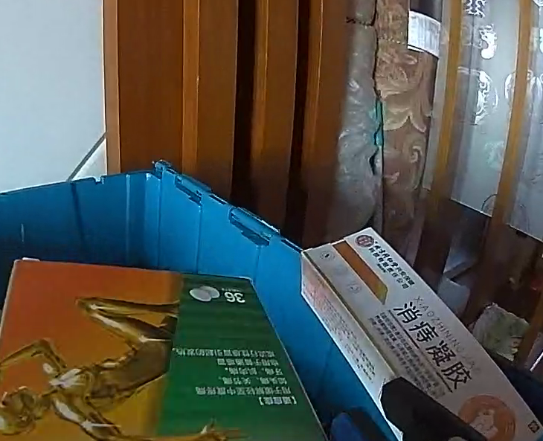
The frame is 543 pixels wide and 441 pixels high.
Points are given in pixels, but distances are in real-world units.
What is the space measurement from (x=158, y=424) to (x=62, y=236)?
18.18 inches

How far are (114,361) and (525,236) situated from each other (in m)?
1.357

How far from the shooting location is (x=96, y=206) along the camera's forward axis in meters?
0.520

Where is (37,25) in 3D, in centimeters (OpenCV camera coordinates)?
(-35.7, -33.4, 63.0)

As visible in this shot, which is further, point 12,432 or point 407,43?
point 407,43

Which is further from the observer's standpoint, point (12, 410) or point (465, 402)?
point (465, 402)

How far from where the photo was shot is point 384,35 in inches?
39.65

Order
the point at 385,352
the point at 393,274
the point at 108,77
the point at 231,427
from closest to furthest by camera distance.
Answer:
1. the point at 231,427
2. the point at 385,352
3. the point at 393,274
4. the point at 108,77

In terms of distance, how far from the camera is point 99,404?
0.095 meters

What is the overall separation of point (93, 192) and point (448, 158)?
1.041 metres

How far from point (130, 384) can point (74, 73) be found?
2.387 ft

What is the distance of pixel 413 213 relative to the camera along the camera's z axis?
1.162m

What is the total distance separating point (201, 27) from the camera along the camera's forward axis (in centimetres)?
67.5

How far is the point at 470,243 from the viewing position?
4.481 feet

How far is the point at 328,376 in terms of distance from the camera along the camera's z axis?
324 mm

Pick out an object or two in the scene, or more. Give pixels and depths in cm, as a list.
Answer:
- blue crate (42, 227): 48.2 cm
- rolled carpet (400, 78): 103.1 cm

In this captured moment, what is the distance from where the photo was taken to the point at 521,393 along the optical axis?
0.528 feet

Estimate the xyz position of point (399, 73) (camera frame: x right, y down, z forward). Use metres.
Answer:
(0.317, -0.350, 1.026)
